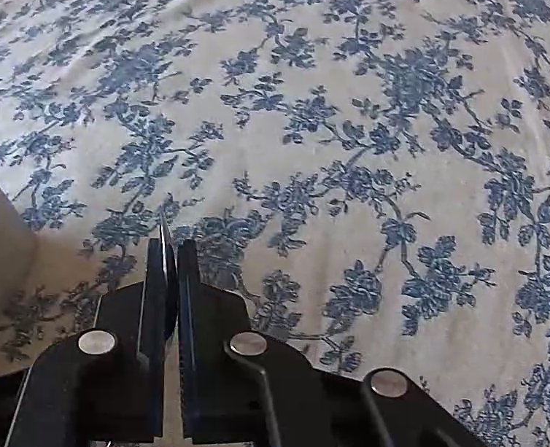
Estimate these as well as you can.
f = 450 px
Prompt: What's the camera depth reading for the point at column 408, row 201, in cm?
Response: Roughly 23.8 cm

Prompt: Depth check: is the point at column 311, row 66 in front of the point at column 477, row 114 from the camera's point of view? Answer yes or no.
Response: No

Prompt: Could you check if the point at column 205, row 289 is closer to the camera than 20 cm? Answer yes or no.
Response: Yes

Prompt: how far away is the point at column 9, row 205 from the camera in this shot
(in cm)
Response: Roughly 21.4 cm

